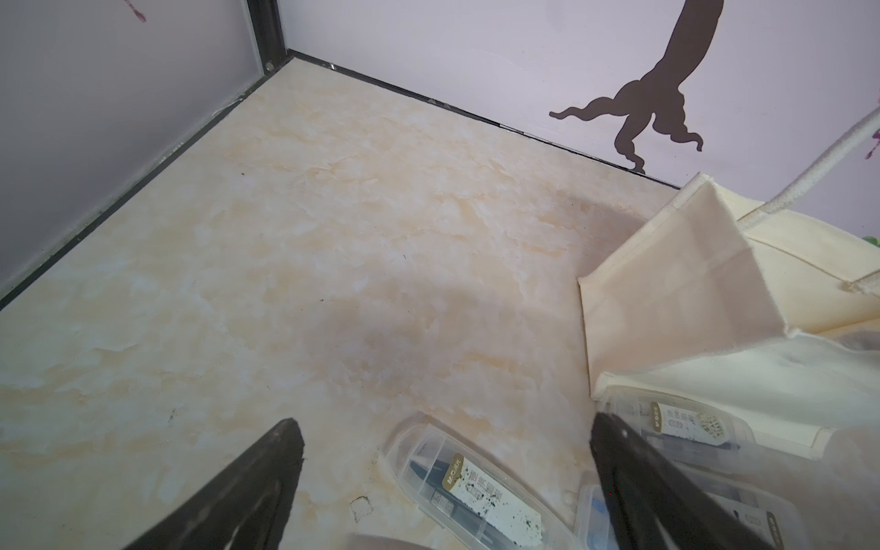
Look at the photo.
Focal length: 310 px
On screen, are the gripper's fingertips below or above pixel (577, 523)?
above
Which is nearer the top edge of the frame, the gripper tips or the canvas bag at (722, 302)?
the canvas bag at (722, 302)
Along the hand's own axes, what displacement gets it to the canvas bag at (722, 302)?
17.8 cm right, then 2.2 cm down, then 10.2 cm forward
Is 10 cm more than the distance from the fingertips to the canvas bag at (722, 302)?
no
